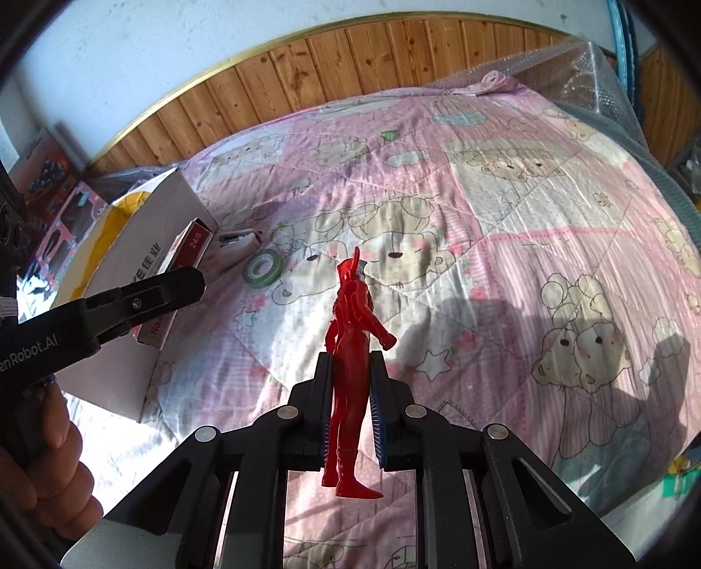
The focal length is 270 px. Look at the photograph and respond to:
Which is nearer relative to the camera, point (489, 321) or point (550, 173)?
point (489, 321)

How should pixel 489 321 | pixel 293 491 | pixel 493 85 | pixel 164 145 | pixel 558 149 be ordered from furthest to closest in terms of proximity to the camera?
pixel 164 145 → pixel 493 85 → pixel 558 149 → pixel 489 321 → pixel 293 491

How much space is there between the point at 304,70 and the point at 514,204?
56.2 centimetres

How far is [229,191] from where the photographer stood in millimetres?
437

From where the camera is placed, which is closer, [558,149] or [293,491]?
[293,491]

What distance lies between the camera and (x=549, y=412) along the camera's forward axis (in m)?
0.14

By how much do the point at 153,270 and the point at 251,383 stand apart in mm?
186

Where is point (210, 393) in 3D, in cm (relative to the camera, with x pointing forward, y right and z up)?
(22.1, -12.9, -9.9)

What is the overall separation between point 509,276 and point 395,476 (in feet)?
0.62

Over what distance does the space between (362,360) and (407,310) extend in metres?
0.12

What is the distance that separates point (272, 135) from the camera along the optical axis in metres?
0.55

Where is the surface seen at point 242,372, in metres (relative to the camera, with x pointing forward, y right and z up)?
(0.227, -0.096, -0.075)

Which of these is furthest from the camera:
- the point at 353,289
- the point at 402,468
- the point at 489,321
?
the point at 489,321

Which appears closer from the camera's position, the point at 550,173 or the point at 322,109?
the point at 550,173

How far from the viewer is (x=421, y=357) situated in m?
0.20

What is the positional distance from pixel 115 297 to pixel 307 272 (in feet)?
0.67

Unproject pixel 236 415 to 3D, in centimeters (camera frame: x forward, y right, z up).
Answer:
(20.3, -9.6, -10.9)

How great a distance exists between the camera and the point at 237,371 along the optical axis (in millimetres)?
228

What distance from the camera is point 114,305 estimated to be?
0.248 ft

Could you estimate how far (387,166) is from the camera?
352 mm

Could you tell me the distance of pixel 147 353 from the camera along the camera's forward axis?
24.8cm

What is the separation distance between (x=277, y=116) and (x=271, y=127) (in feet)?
0.14

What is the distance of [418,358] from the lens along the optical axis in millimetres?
197
